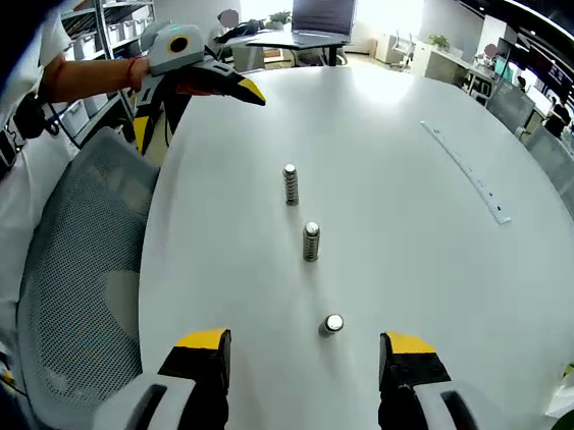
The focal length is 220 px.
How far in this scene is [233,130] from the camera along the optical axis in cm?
40.4

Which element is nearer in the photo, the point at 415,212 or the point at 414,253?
the point at 414,253

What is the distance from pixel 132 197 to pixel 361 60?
434.5cm

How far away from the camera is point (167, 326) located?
0.20 metres

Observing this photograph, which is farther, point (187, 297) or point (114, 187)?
point (114, 187)

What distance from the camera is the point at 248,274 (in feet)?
0.76

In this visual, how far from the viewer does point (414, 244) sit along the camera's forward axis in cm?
23.8

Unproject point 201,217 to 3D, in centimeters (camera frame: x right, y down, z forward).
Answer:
(-11.8, 0.2, 28.1)

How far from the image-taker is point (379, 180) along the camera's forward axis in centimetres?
30.2

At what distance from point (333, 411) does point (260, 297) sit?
14.4 cm

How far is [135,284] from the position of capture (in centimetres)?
24.5

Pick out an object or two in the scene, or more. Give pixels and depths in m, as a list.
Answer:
- round-topped metal pin (332, 324): 0.141 m

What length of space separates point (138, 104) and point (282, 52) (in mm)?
3696

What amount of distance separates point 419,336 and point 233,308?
20.4 centimetres

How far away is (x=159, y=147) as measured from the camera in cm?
176.1

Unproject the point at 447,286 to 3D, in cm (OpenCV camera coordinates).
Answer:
(19.4, 8.4, 20.0)

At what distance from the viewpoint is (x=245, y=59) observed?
5.432 feet

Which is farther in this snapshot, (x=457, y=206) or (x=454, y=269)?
(x=457, y=206)
